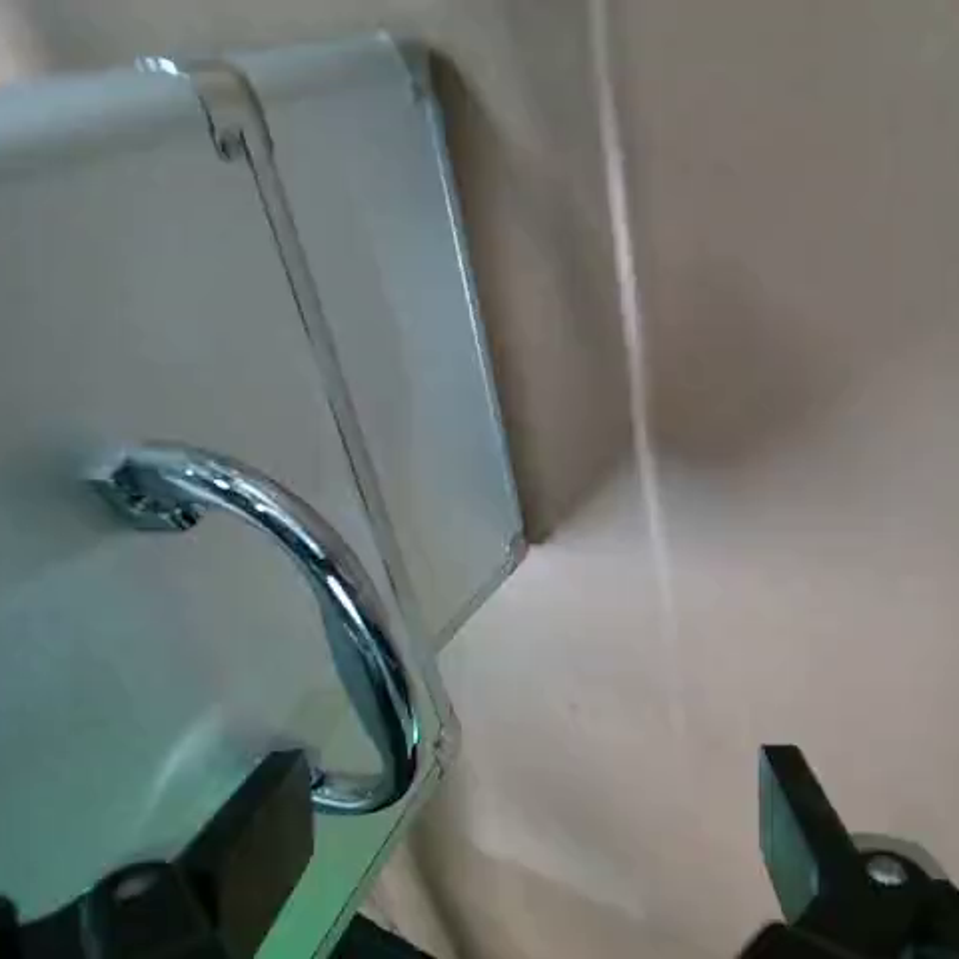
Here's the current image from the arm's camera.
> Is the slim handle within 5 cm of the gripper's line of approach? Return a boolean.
false
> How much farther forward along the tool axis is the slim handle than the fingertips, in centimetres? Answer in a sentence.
Projected onto the approach axis, the distance from the fingertips to the slim handle comes to 5.2 cm.
